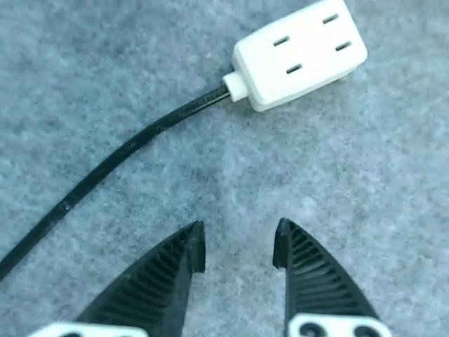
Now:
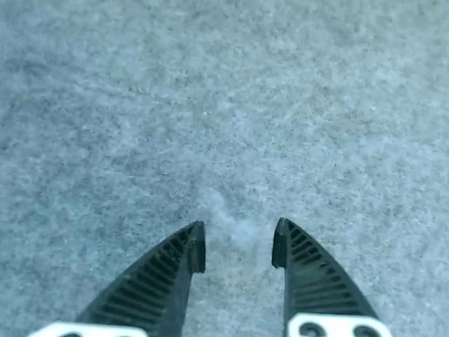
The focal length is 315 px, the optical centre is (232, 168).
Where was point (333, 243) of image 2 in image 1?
[425, 258]
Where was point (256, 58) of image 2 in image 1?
[408, 37]
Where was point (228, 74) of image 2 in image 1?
[374, 45]
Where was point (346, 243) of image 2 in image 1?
[438, 262]
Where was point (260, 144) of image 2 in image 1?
[385, 133]
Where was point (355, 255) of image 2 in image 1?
[442, 276]
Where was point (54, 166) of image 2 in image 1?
[171, 89]
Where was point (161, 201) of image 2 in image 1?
[266, 160]
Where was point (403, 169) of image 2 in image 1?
out of view
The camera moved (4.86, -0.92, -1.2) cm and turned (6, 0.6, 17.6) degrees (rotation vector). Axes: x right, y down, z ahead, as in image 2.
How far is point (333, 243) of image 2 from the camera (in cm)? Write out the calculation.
Match in image 1: (425, 258)
Lens distortion: small
Corrected for the turn = (425, 258) rotated by (-6, -0.6, -17.6) degrees = (449, 229)
Disparity in x = 449 − 333 = 116 px
Pixels from centre = 449 − 232 = 217 px
Depth = (focal length × move right − pixels from centre × move ahead) ÷ disparity = (315 × 4.86 − 217 × (-1.2)) ÷ 116 = (1530.9 − (-260.4)) ÷ 116 = 1791.3 ÷ 116 = 15.4 cm
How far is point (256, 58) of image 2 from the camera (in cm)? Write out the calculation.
Match in image 1: (408, 37)
Lens distortion: small
Corrected for the turn = (408, 37) rotated by (-6, -0.6, -17.6) degrees = (356, 31)
Disparity in x = 356 − 256 = 100 px
Pixels from centre = 356 − 232 = 124 px
Depth = (focal length × move right − pixels from centre × move ahead) ÷ disparity = (315 × 4.86 − 124 × (-1.2)) ÷ 100 = (1530.9 − (-148.8)) ÷ 100 = 1679.7 ÷ 100 = 16.8 cm
